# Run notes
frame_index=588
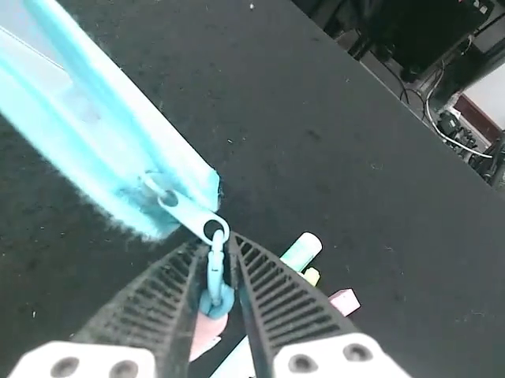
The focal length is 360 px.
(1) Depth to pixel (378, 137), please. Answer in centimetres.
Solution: 37.7
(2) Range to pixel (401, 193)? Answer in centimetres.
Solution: 35.9
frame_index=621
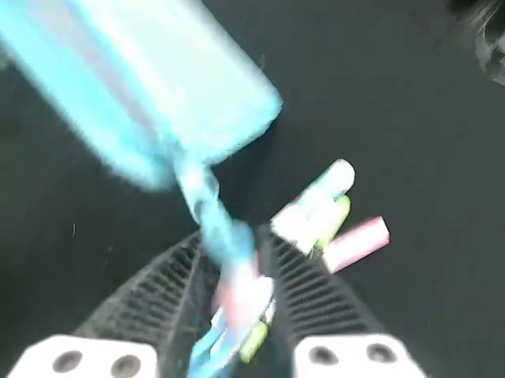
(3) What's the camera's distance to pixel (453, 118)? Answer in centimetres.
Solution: 34.4
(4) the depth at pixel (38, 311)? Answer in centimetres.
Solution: 23.5
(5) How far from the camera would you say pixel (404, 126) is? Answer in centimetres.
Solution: 33.0
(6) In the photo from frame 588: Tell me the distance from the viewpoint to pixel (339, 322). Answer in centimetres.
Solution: 8.7
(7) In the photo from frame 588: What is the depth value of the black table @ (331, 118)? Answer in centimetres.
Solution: 36.9
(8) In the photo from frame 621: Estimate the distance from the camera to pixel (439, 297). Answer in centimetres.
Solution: 30.7
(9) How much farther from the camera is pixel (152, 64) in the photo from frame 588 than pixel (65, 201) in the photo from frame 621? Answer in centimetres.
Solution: 8.0
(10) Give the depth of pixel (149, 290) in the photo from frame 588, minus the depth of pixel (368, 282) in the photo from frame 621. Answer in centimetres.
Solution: -19.8
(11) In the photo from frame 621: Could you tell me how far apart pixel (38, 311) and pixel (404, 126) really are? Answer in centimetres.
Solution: 32.6
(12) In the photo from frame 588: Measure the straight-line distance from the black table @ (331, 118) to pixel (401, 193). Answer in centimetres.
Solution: 10.3
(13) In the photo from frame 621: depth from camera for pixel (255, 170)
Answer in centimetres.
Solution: 29.0
